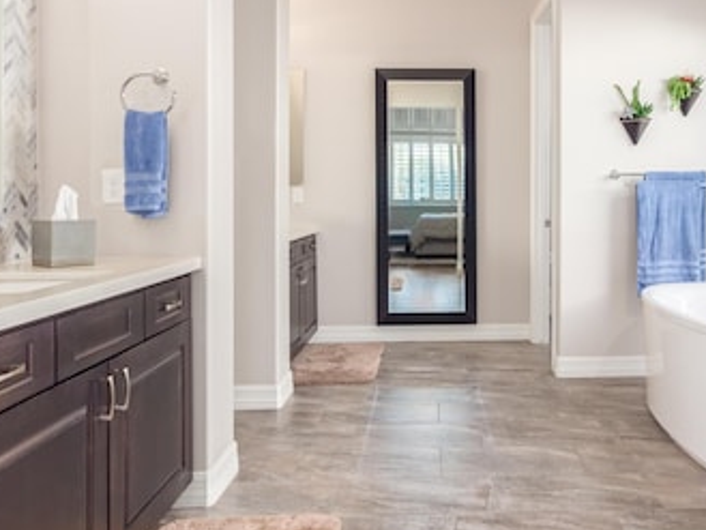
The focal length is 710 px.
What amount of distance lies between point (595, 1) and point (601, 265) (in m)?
1.57

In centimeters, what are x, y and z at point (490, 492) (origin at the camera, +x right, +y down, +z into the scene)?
(51, 83, 265)

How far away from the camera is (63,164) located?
2.61 meters

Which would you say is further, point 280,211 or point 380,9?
point 380,9

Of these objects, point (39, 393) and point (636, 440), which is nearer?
point (39, 393)

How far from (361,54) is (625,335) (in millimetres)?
2752

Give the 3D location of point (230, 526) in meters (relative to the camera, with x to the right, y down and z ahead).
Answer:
(-0.37, 0.84, 2.49)

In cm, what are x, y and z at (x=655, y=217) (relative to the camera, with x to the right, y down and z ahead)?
(173, -26, 384)

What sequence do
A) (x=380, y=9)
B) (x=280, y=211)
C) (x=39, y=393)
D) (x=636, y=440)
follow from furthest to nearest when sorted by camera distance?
(x=380, y=9) → (x=280, y=211) → (x=636, y=440) → (x=39, y=393)

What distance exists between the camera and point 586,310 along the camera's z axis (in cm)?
410

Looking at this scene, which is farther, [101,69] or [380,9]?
[380,9]

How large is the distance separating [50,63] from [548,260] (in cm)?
353

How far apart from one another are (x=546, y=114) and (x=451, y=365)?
6.28 ft

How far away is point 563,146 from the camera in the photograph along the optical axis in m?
4.00

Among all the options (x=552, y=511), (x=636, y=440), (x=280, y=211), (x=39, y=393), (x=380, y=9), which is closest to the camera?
(x=39, y=393)

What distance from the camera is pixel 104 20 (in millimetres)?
2529

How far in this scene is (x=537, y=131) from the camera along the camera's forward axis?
4.94 metres

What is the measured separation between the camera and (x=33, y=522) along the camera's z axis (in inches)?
63.8

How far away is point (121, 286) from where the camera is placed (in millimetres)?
2004

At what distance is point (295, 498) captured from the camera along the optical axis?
2.71m

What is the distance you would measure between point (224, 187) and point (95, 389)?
1.06m

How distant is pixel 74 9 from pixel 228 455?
1.71m

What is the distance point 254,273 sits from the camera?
3.66 metres
